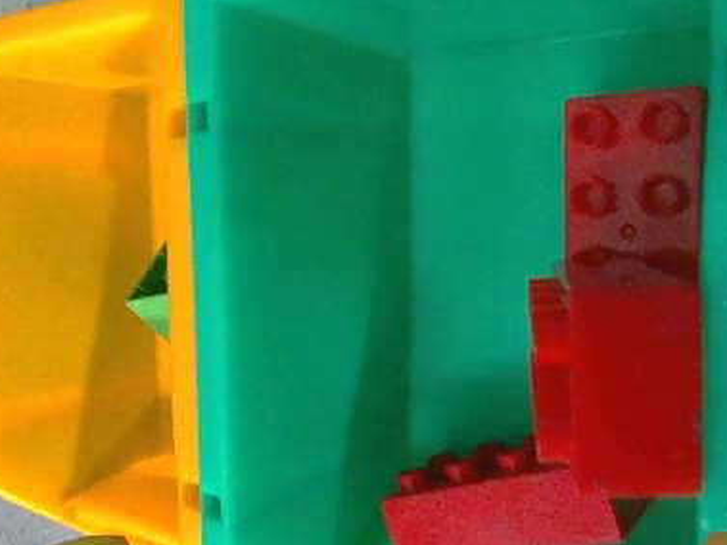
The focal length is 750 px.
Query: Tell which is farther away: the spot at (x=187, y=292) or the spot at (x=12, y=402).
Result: the spot at (x=12, y=402)
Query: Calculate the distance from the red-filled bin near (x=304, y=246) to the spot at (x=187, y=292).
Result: 3.1 centimetres
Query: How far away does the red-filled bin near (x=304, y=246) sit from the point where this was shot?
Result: 18.8 centimetres
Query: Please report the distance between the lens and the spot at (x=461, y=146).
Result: 21.5 centimetres
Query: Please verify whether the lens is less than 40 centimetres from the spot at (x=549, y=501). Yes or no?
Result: yes
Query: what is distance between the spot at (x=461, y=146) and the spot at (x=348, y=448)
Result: 9.0 centimetres
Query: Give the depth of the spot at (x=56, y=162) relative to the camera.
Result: 26.7 centimetres
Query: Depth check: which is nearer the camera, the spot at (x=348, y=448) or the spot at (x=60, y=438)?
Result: the spot at (x=348, y=448)
